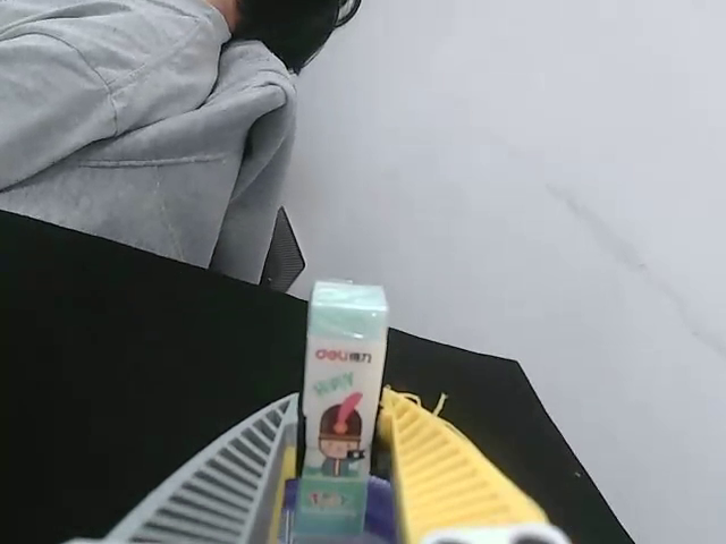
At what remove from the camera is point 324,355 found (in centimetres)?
11.5

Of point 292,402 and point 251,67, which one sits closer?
point 292,402

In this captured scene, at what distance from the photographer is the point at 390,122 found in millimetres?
1004

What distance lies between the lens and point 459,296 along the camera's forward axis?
83.0 cm

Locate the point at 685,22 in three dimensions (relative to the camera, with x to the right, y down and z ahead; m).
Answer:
(0.432, -0.316, 0.662)

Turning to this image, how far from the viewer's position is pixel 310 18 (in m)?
0.59

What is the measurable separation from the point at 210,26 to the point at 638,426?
65.2 cm

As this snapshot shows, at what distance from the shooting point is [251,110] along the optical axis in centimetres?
50.6

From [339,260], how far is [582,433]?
0.55m

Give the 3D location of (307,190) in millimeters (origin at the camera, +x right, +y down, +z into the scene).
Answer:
(-96, -170, 1155)

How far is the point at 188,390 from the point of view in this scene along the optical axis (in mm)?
338

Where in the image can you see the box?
[343, 398]

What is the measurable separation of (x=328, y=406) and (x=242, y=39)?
0.55 metres

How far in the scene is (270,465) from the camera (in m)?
0.10

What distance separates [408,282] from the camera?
0.91m

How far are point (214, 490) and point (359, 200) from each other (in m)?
0.96

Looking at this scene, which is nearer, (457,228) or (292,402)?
(292,402)

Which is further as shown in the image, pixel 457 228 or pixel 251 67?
pixel 457 228
